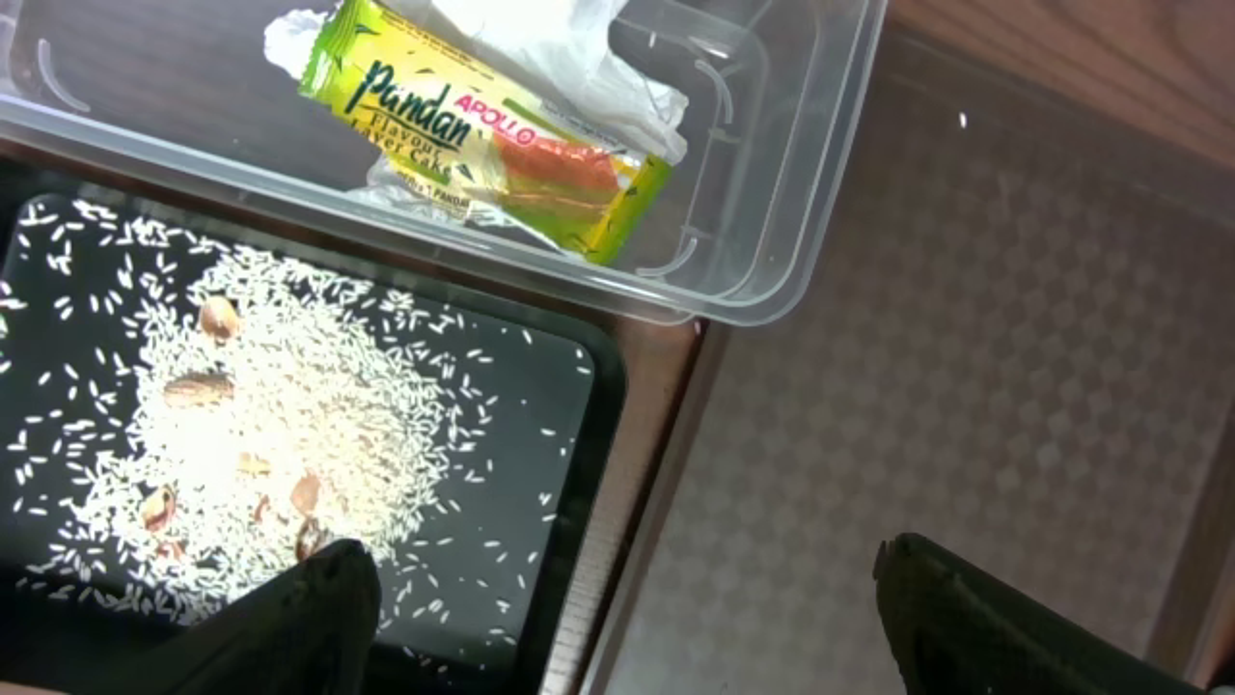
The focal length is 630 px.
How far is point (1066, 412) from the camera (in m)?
0.320
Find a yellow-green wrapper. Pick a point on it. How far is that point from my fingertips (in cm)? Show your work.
Where the fingertips would meet: at (616, 571), depth ≈ 9.5 cm
Yellow-green wrapper: at (477, 141), depth ≈ 24.7 cm
Forward = object depth − fingertip depth = 24.7 − 9.5 = 15.2 cm
Right of the fingertips ≈ -5.6 cm
Down from the fingertips ≈ -11.5 cm
Total distance = √(forward² + right² + down²) = √(15.2² + (-5.6)² + (-11.5)²) = 19.9 cm
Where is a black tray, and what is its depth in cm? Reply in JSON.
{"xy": [66, 638], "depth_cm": 26.7}
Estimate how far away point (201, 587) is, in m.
0.272
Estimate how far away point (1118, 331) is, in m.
0.322
